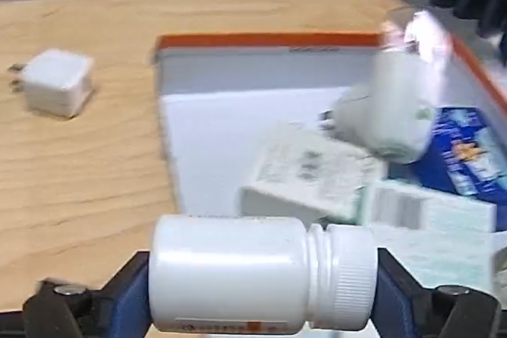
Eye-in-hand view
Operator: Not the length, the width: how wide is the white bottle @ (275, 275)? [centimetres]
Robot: 2.9 cm
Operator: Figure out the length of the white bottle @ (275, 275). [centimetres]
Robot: 5.4 cm
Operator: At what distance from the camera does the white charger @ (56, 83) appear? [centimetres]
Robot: 34.9 cm
